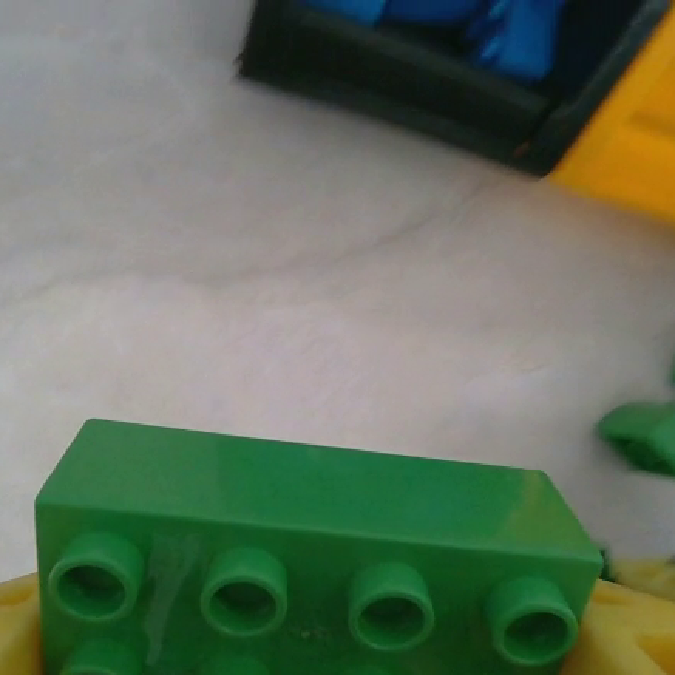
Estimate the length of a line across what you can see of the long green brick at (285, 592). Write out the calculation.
Real size ≈ 6.1 cm
Edge pixels: (38, 563), (578, 627)
Apparent size = √((578 − 38)² + (627 − 563)²) = 544 px
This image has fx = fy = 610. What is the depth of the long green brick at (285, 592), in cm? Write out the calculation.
Depth = focal length × real size / apparent size = 610 × 6.1 / 544 = 6.8 cm
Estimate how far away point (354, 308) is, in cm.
23.7
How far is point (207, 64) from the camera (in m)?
0.222
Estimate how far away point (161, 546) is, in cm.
6.6
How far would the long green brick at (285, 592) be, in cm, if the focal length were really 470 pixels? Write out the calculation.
Depth = focal length × real size / apparent size = 470 × 6.1 / 544 = 5.3 cm
